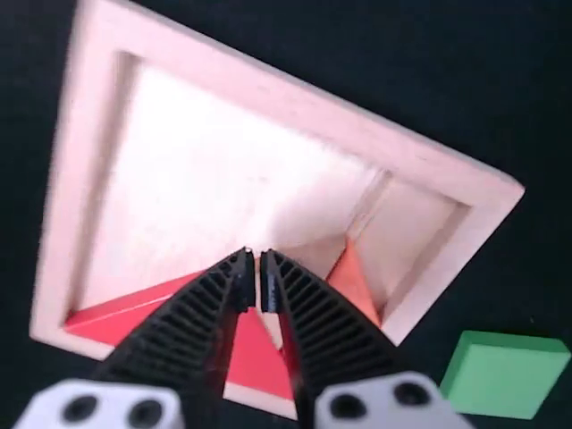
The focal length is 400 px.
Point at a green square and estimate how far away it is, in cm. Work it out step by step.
Position in the image: (505, 370)
Endpoints: (446, 369), (556, 381)
Size in pixels = √((556 − 446)² + (381 − 369)²) = 111 px
True size ≈ 4.1 cm
Distance from the camera = focal length × true size / size in pixels = 400 × 4.1 / 111 = 14.8 cm
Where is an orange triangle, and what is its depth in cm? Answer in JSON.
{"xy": [353, 280], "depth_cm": 13.3}
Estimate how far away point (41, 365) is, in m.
0.17
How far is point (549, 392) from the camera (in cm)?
16.9
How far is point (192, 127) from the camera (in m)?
0.12
